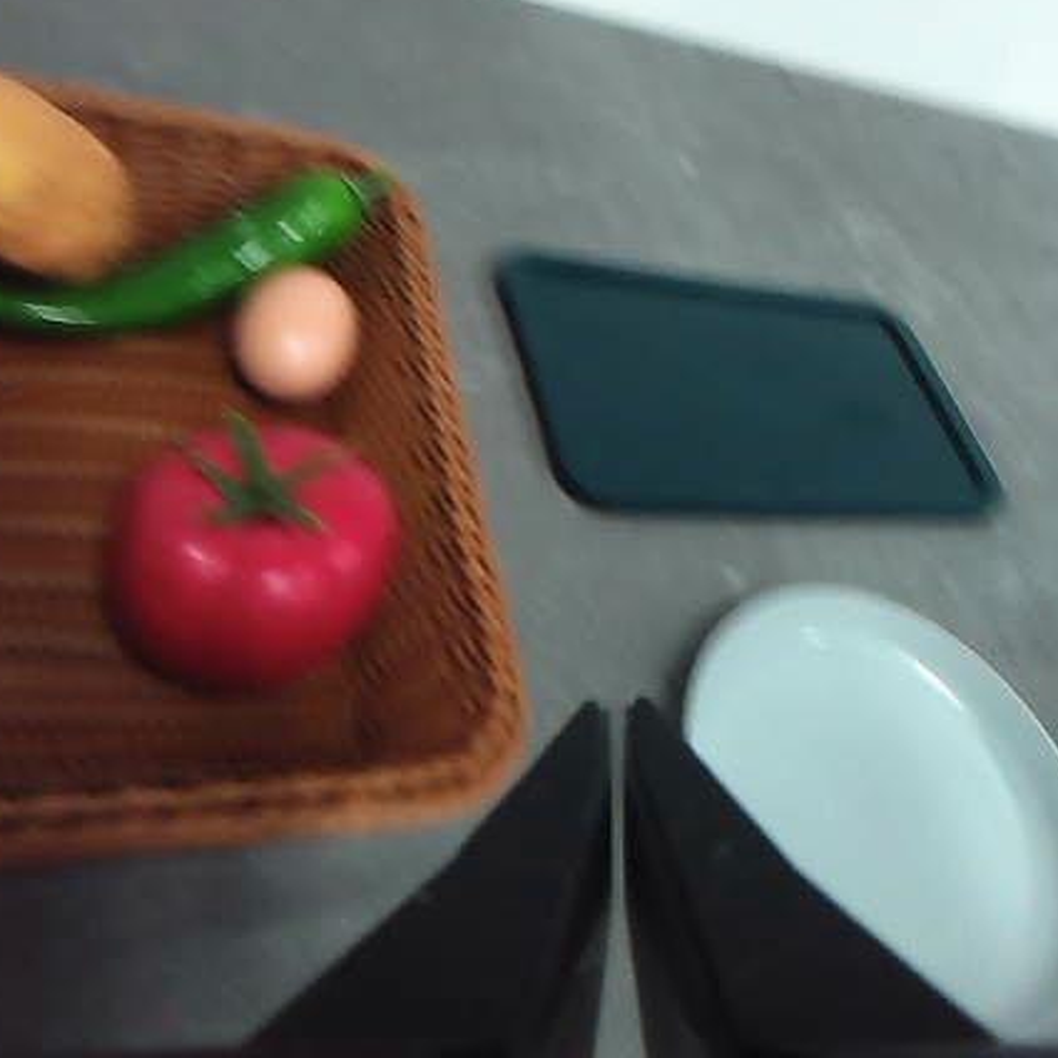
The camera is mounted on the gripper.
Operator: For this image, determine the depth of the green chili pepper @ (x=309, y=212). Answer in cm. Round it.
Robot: 44 cm
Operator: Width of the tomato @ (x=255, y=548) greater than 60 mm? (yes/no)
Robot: Yes
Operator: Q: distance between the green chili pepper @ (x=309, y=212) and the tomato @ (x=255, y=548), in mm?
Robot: 174 mm
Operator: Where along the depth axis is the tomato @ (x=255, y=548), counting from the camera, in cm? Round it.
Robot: 32 cm
